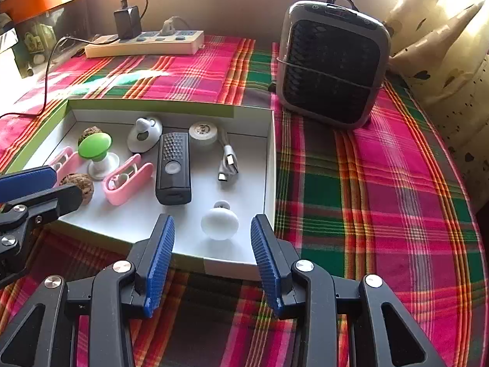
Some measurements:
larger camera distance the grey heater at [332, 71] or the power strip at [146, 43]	The power strip
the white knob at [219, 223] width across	2.5 cm
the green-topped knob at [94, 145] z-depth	19.5 cm
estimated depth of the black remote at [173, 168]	18.5 cm
